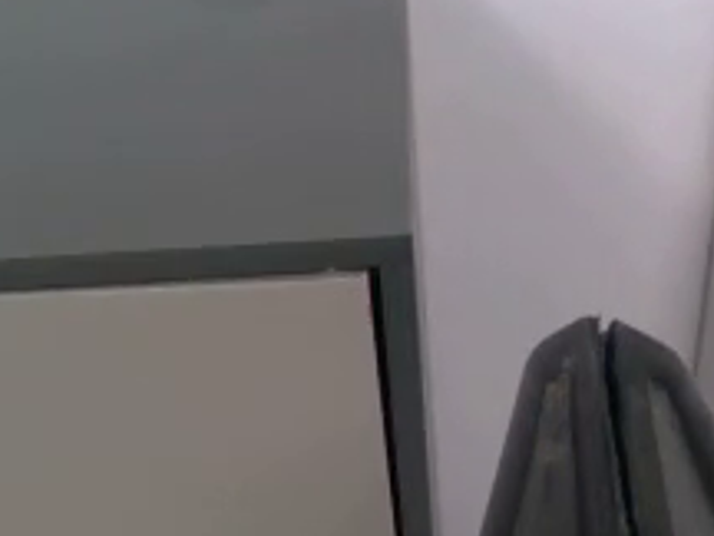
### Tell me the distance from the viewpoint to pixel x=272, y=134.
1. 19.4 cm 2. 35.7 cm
2.

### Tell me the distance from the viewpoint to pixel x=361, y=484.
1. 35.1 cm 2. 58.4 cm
1.

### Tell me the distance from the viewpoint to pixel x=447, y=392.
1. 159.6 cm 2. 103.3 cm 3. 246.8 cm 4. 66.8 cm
4.

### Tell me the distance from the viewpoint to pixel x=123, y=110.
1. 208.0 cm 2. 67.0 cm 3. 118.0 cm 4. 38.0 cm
4.

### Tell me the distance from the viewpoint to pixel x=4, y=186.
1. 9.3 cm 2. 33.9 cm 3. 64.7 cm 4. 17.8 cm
2.

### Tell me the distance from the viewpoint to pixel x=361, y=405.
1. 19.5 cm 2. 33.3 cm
2.

